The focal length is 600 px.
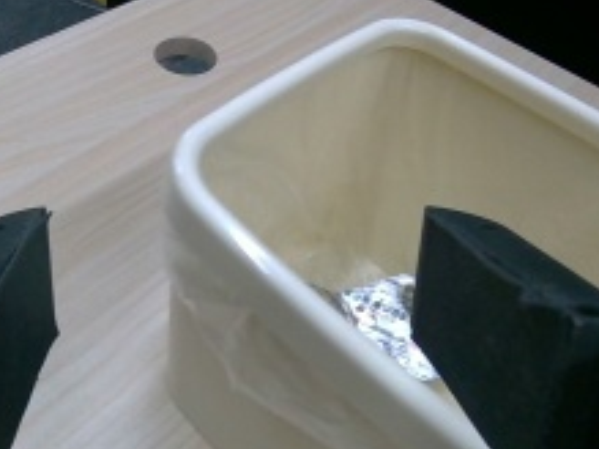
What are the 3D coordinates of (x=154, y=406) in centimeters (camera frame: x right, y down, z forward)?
(-7.0, 8.8, 28.1)

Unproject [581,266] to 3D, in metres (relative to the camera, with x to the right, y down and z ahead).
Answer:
(0.119, 0.018, 0.282)

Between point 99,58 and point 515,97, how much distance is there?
306 millimetres

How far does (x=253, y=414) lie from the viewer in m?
0.224

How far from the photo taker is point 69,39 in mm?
441

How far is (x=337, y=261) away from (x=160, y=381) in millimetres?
123

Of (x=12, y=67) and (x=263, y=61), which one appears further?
(x=263, y=61)

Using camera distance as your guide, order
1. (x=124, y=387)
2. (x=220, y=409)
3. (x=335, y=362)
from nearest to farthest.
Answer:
(x=335, y=362) < (x=220, y=409) < (x=124, y=387)

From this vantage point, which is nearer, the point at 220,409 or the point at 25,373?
the point at 25,373

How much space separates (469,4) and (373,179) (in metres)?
0.902

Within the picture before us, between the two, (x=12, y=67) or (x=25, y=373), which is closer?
(x=25, y=373)

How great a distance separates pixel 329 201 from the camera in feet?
1.091

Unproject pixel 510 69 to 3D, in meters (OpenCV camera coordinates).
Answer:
(0.083, -0.062, 0.255)

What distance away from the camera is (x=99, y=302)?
0.307m

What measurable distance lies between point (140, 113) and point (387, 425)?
31.2cm

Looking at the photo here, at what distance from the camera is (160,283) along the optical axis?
324mm

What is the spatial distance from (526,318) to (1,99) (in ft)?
1.298

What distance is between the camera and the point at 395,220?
0.332m

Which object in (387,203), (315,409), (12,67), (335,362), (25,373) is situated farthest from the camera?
(12,67)

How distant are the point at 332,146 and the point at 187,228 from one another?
137 millimetres

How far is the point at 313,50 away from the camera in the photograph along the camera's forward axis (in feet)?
1.637

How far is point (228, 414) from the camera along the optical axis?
0.242 m

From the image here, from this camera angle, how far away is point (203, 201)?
16.6 centimetres
